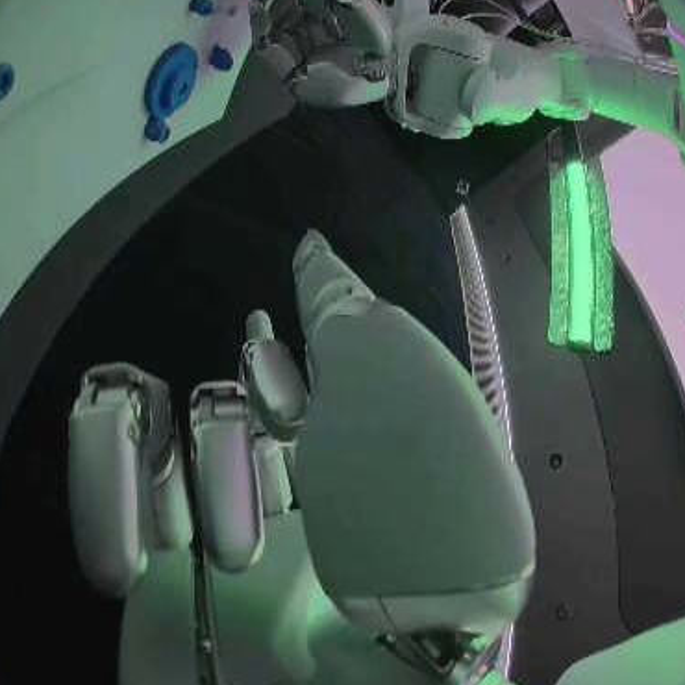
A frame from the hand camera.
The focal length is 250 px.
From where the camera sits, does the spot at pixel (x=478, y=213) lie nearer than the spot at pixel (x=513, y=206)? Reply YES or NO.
NO

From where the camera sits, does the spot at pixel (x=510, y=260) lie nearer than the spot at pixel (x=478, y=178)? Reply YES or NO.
YES

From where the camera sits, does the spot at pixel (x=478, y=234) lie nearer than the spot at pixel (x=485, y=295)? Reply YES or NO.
NO

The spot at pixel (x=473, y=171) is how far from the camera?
235 centimetres

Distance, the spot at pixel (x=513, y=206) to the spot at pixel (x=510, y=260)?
55 centimetres

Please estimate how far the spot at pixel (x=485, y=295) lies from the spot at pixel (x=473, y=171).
138 centimetres

